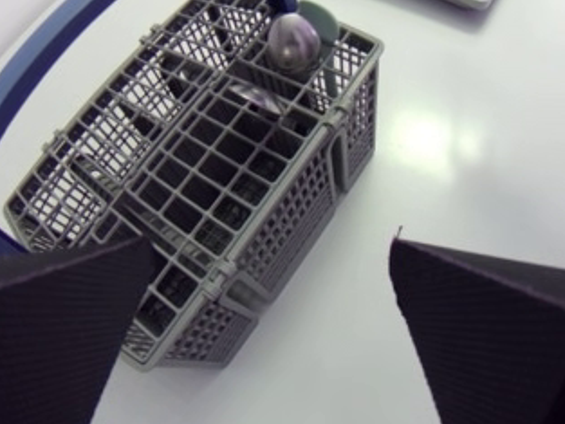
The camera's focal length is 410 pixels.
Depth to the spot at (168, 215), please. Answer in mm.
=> The depth is 202mm.
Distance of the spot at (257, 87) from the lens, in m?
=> The spot at (257, 87) sits about 0.22m away.
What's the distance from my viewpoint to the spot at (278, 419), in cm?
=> Roughly 26cm.
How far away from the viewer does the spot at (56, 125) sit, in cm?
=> 40cm.
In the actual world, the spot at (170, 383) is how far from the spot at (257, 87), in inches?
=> roughly 9in
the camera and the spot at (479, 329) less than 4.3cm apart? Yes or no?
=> No
